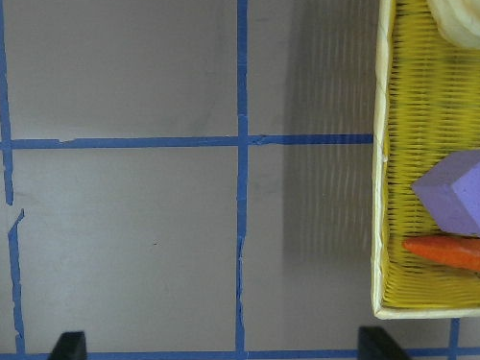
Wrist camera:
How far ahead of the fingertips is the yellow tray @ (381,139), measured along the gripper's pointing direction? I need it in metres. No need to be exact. 0.24 m ahead.
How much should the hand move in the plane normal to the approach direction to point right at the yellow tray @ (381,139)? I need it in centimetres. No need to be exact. The gripper should go 15 cm to the right and 7 cm up.
